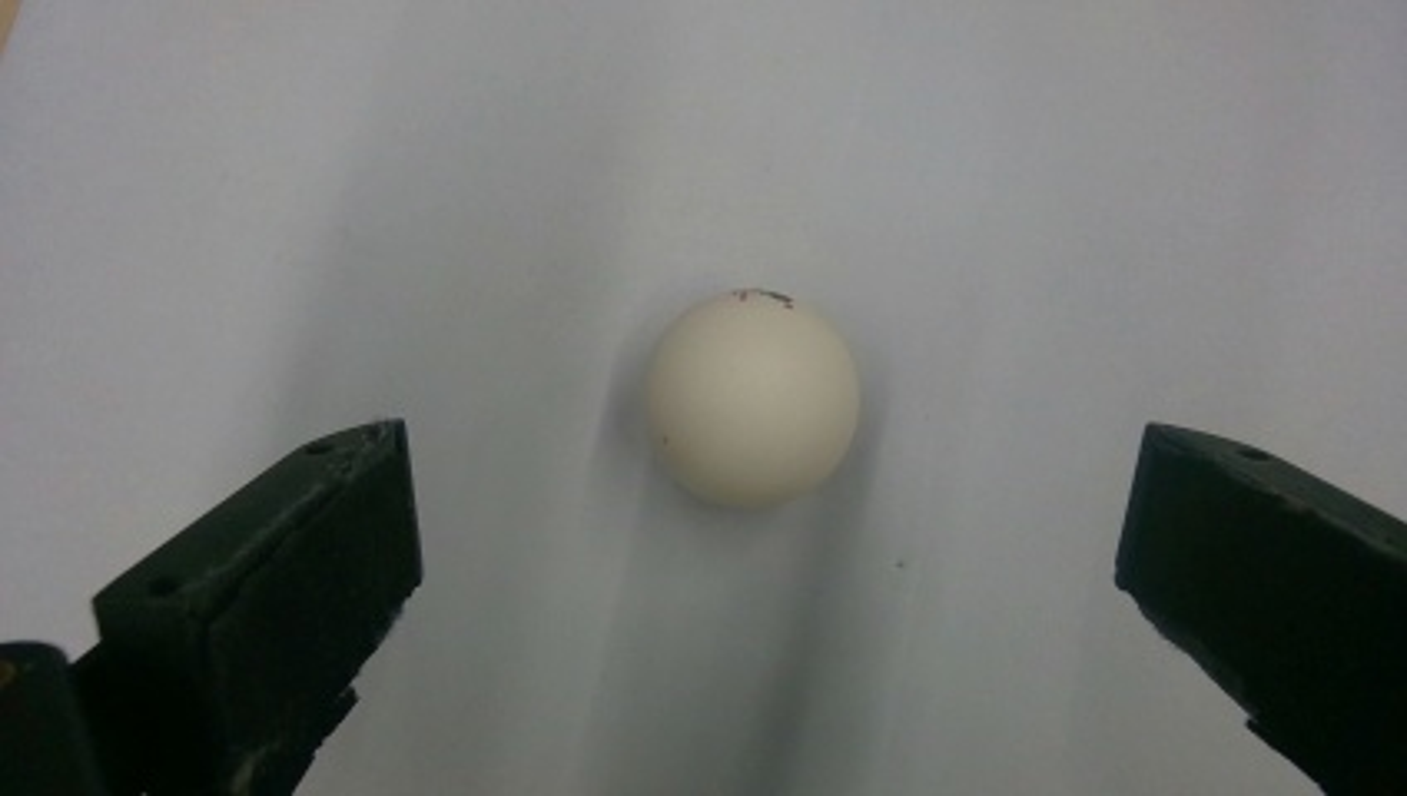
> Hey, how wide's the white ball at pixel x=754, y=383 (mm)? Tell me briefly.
About 37mm across.
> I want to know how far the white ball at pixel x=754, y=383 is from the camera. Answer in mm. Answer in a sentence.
It's about 120mm away.
